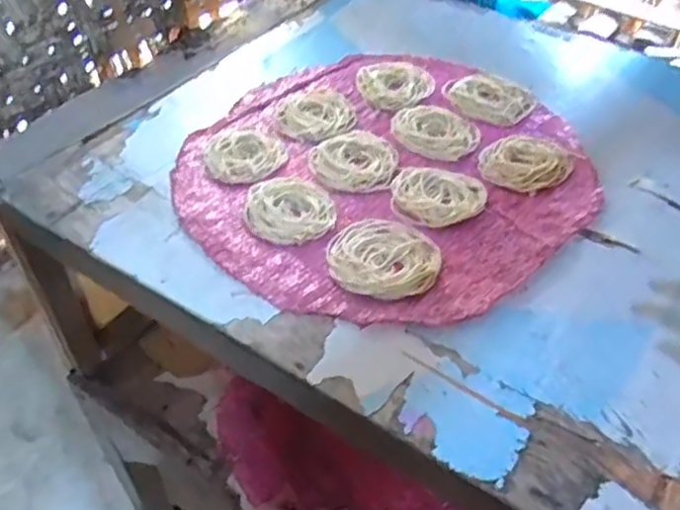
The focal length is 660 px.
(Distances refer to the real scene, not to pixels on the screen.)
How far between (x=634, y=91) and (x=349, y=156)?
292 mm

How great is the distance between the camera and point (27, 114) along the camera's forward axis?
0.788 meters

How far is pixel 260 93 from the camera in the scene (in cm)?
63.5

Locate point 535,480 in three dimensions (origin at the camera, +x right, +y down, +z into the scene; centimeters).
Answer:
(10.6, 12.3, 35.8)

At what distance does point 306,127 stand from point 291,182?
0.285ft

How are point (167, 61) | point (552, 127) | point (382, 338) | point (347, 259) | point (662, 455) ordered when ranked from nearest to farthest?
point (662, 455)
point (382, 338)
point (347, 259)
point (552, 127)
point (167, 61)

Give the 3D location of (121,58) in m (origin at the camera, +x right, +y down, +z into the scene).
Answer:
(-0.281, -0.252, 0.845)

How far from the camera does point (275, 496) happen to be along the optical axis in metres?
0.585

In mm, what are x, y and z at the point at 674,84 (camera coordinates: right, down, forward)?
(323, -164, 635)

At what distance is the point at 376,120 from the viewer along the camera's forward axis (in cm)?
61.9

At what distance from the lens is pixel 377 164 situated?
55.1 centimetres

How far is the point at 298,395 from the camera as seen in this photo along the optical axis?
1.352 feet

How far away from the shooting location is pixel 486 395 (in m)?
0.399

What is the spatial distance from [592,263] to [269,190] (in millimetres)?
250

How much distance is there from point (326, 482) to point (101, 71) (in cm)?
57.4

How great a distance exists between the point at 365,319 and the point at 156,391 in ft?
1.113

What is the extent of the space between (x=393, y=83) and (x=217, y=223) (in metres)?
0.248

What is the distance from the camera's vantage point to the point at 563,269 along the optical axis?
0.473 meters

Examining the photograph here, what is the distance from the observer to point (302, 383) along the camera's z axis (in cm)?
40.6

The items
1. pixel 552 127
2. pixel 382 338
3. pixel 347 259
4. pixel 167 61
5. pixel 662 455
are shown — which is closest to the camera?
pixel 662 455

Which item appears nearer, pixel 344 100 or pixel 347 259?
pixel 347 259

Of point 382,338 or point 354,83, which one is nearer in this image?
point 382,338
